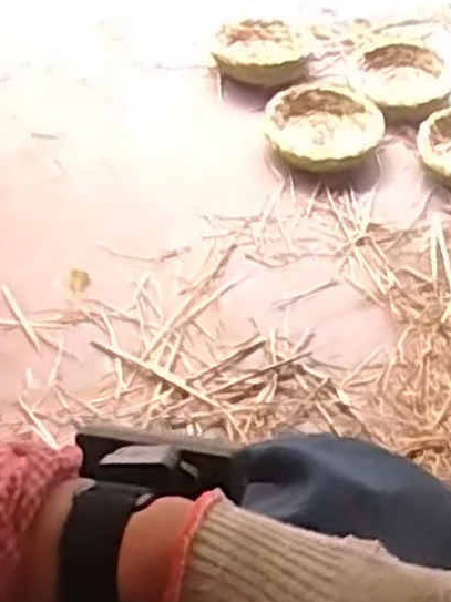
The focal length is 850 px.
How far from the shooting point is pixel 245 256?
1.245 meters

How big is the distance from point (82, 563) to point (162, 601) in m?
0.041

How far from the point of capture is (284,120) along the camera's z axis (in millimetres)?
1405

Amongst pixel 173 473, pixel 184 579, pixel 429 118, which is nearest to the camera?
pixel 184 579

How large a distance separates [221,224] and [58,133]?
0.347 m

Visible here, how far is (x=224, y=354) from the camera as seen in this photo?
1105 millimetres

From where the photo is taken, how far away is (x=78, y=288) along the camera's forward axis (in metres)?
1.185

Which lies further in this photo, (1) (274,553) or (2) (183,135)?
(2) (183,135)

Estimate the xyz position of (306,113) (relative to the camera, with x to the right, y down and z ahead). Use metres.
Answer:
(0.137, -0.306, 1.430)

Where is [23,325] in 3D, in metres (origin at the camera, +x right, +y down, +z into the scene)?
(-0.257, 0.035, 1.147)

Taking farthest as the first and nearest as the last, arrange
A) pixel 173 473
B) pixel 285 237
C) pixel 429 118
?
pixel 429 118
pixel 285 237
pixel 173 473

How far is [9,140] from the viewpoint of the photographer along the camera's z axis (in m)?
1.430

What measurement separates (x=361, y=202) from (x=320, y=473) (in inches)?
38.07

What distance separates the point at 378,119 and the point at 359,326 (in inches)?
17.46

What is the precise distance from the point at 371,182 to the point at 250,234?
23.0cm

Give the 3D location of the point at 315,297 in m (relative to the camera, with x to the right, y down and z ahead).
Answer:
(0.126, -0.004, 1.181)

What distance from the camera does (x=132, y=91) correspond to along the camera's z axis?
149.5 cm

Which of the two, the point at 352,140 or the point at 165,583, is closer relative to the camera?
the point at 165,583

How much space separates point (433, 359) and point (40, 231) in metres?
0.583

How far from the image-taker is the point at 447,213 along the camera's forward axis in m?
1.293

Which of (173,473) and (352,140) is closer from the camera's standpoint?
(173,473)

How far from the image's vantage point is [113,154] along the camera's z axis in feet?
4.581

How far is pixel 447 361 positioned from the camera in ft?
3.580
